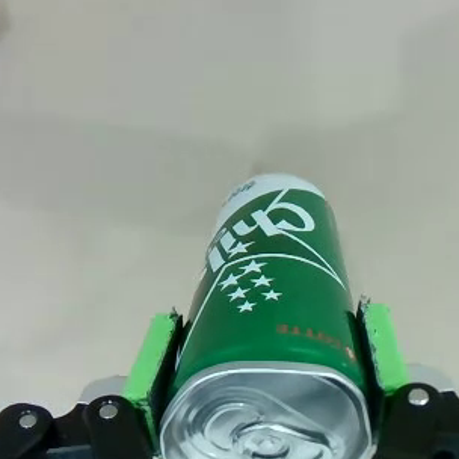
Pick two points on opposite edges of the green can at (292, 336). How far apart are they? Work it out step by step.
Physical size ≈ 3.9 cm
Edges: (186, 336), (357, 336)
Apparent size = 357 - 186 = 171 px
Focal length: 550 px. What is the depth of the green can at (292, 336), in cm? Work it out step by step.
Distance from the camera = focal length × physical size / apparent size = 550 × 3.9 / 171 = 12.5 cm
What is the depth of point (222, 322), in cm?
11.9
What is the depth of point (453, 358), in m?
0.289
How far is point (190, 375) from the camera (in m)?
0.106
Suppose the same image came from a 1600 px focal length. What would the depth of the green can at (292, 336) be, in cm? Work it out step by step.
Distance from the camera = focal length × physical size / apparent size = 1600 × 3.9 / 171 = 36.5 cm
